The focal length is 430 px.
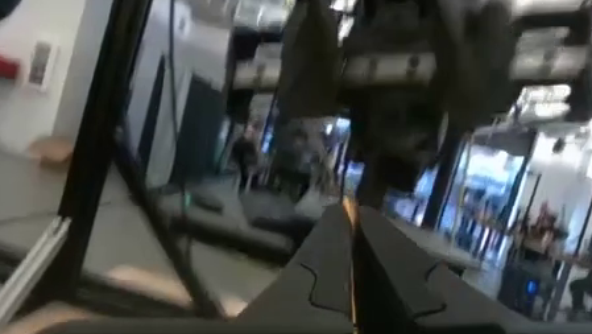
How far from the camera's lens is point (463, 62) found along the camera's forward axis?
16.1 cm

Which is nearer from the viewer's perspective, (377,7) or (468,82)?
(468,82)

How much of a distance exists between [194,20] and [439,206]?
422.9cm

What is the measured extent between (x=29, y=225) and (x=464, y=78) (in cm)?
366.7

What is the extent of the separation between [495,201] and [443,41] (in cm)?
493.6

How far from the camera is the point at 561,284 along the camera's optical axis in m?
4.202

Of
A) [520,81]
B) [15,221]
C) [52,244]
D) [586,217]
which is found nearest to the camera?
[520,81]

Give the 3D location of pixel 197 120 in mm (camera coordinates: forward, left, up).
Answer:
(4636, 1047, 489)

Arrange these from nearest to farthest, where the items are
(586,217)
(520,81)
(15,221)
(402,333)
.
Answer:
(402,333) < (520,81) < (15,221) < (586,217)

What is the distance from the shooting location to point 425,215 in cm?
135.9

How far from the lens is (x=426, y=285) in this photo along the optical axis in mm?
65

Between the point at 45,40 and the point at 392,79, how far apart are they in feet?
18.187

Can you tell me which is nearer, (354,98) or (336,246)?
(336,246)

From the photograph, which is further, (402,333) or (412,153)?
(412,153)

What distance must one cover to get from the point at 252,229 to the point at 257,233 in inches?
0.71

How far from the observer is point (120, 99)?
1.792 feet

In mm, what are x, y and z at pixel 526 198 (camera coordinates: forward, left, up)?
(4461, -2506, -343)

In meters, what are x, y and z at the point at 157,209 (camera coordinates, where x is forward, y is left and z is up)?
(0.549, 0.175, -0.054)

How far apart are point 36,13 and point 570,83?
5.697 m

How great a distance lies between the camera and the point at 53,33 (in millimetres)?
4818

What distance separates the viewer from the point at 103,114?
21.37 inches

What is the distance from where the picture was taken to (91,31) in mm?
4832

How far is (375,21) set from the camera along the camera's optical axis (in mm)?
233
